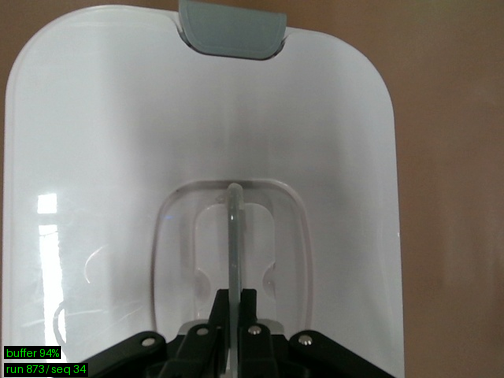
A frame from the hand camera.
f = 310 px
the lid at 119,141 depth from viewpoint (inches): 7.6
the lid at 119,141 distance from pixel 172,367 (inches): 5.8
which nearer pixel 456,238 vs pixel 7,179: pixel 7,179
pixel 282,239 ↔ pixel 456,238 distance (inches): 13.3
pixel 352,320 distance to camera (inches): 8.4
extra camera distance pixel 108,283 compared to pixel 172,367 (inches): 3.7
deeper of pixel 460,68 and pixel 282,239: pixel 460,68
